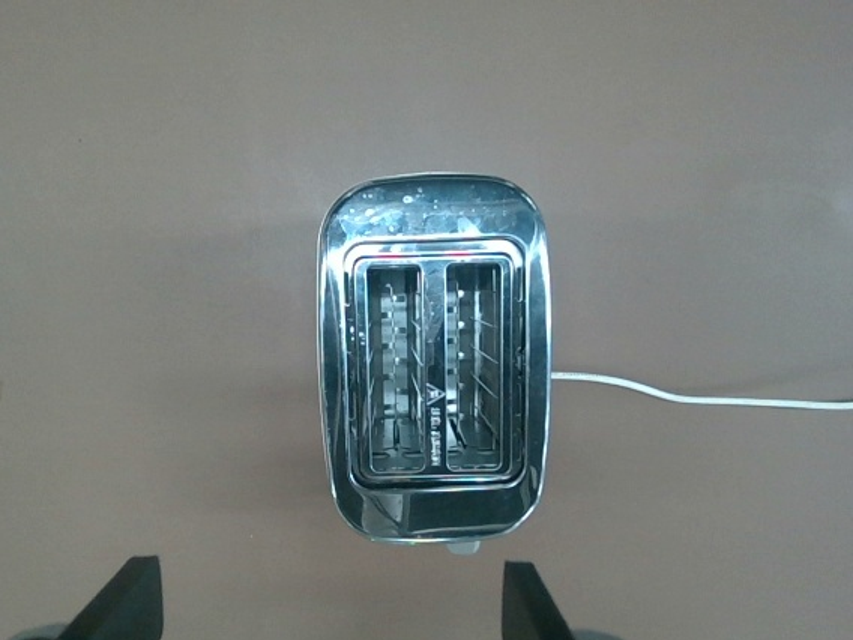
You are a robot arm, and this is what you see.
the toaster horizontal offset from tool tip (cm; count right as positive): 5
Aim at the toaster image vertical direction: up
